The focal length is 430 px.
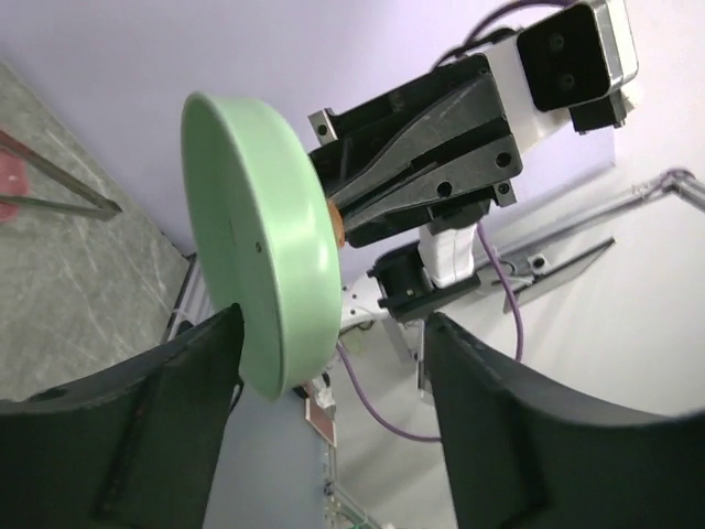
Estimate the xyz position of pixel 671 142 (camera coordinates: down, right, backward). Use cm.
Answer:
(-24.6, 63.3, -84.3)

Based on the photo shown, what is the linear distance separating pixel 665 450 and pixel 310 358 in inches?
3.90

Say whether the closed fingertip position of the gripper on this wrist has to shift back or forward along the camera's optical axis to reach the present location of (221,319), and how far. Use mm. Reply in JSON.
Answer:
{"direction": "back", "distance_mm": 20}

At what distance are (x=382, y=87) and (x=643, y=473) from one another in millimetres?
751

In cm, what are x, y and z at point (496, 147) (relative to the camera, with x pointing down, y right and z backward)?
(-5.7, 6.9, -20.3)

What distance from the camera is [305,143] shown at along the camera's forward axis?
0.763 m

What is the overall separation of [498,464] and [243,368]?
107 millimetres

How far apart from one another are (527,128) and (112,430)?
223 mm

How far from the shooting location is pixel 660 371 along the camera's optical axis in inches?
47.67

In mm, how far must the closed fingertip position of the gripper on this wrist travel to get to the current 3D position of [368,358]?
956

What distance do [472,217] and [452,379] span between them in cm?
26.7

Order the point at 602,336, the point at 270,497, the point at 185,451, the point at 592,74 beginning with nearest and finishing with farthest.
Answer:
the point at 185,451, the point at 592,74, the point at 270,497, the point at 602,336

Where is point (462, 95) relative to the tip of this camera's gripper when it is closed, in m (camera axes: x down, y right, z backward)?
(-0.096, 0.057, -0.047)

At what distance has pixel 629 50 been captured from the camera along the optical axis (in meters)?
0.189

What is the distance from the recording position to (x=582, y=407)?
6.8 cm

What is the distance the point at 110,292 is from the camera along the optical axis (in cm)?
60.6

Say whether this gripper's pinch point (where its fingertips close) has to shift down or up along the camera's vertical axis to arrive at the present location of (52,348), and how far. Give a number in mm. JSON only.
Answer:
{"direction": "down", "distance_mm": 75}

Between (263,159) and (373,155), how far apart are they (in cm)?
11.8

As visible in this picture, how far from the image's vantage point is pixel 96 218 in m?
0.644

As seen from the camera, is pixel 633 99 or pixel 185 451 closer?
pixel 185 451

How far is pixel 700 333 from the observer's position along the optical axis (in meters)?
1.141

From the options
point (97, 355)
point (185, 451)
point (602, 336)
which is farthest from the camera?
point (602, 336)

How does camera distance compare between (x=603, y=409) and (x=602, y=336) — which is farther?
(x=602, y=336)

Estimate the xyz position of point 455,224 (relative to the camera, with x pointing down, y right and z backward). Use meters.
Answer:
(-0.036, 0.087, -0.361)

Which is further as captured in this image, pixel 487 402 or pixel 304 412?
pixel 304 412

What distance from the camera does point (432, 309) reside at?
0.583 m

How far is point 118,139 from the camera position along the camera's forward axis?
73.0 cm
